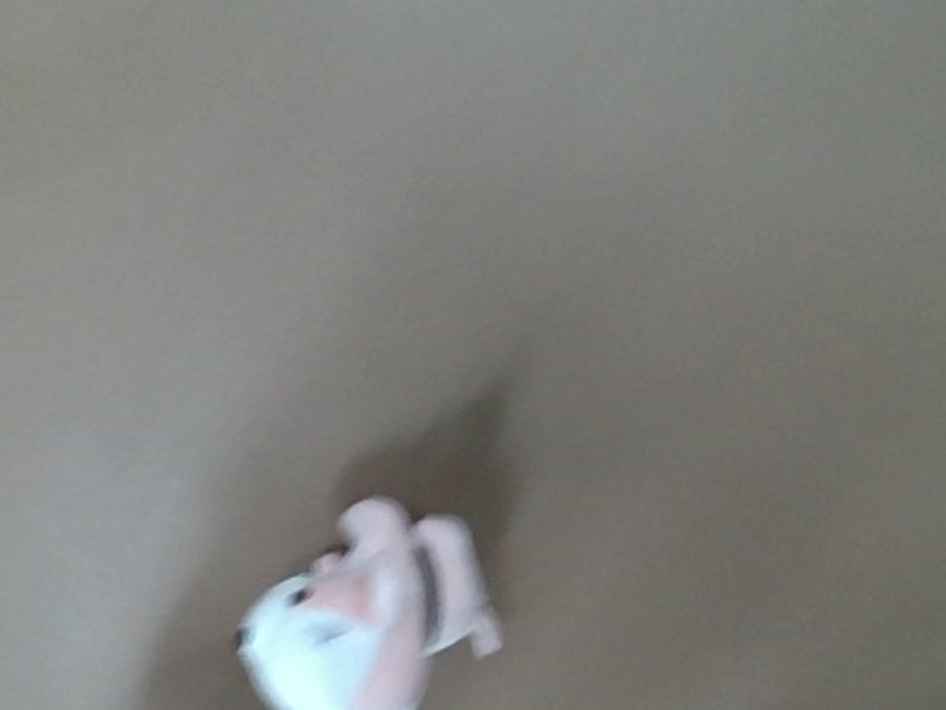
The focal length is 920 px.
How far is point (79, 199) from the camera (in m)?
0.587
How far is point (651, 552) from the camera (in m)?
0.657
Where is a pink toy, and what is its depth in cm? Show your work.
Pixel: (339, 642)
Edge pixels: (309, 573), (424, 688)
Span in pixels = √((424 - 309)² + (688 - 573)²) = 163 px
True span ≈ 10.1 cm
Depth = focal length × true span / span in pixels = 920 × 10.1 / 163 = 57.0 cm
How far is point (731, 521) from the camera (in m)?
0.640
